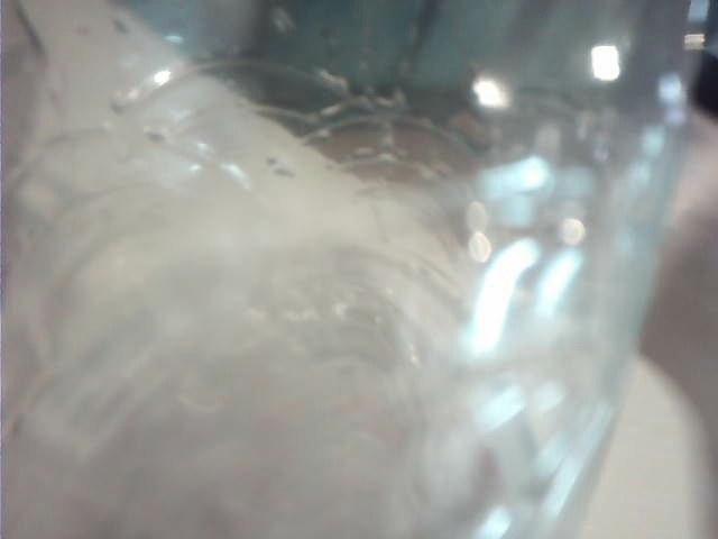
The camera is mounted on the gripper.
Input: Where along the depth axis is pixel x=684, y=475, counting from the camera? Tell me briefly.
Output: Its depth is about 309 mm.
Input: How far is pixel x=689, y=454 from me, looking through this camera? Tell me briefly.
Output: It's about 326 mm away.
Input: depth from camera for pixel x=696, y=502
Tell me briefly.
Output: Its depth is about 296 mm.
